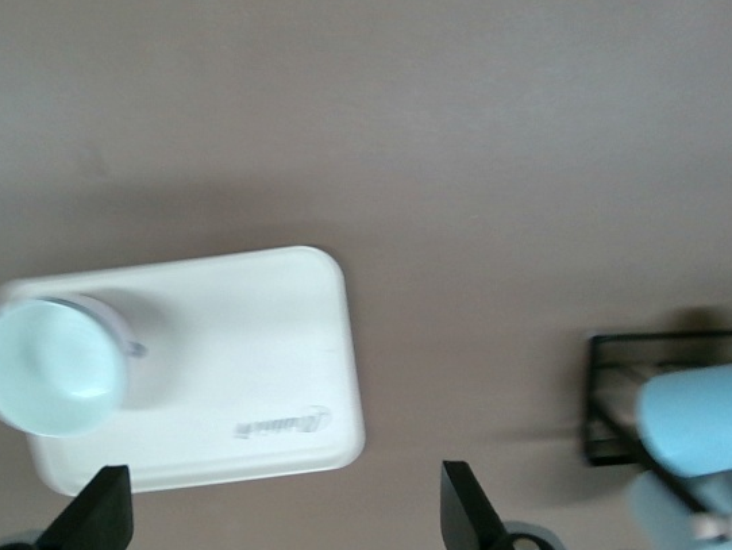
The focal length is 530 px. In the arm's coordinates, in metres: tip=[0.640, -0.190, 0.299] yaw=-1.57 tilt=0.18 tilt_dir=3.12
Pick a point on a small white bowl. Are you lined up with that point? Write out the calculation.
Small white bowl: pixel (49, 365)
Spot straight below the gripper: (310, 253)
Offset right in the picture ≈ -0.238 m
Offset up in the picture ≈ -0.094 m
Picture right, in the arm's axes = (cos(yaw), sin(yaw)) = (cos(-1.57), sin(-1.57)) = (0.001, -1.000)
Picture up, in the arm's axes = (-sin(yaw), cos(yaw)) = (1.000, 0.001)
Move = offset right × picture right + offset up × picture up = -0.238 × (0.001, -1.000) + (-0.094) × (1.000, 0.001) = (-0.094, 0.238) m
Target = tip + move = (0.640, -0.190) + (-0.094, 0.238) = (0.546, 0.048) m
Length of the move = √((-0.094)² + 0.238²) = 0.256 m
Lined up (within 0.02 m)? 0.256 ≥ 0.02, so no
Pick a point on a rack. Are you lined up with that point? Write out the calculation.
Rack: pixel (608, 397)
Spot straight below the gripper: (310, 253)
Offset right in the picture ≈ 0.280 m
Offset up in the picture ≈ -0.147 m
Picture right, in the arm's axes = (cos(yaw), sin(yaw)) = (cos(-1.57), sin(-1.57)) = (0.001, -1.000)
Picture up, in the arm's axes = (-sin(yaw), cos(yaw)) = (1.000, 0.001)
Move = offset right × picture right + offset up × picture up = 0.280 × (0.001, -1.000) + (-0.147) × (1.000, 0.001) = (-0.147, -0.280) m
Target = tip + move = (0.640, -0.190) + (-0.147, -0.280) = (0.493, -0.470) m
Length of the move = √((-0.147)² + (-0.280)²) = 0.316 m
Lined up (within 0.02 m)? 0.316 ≥ 0.02, so no
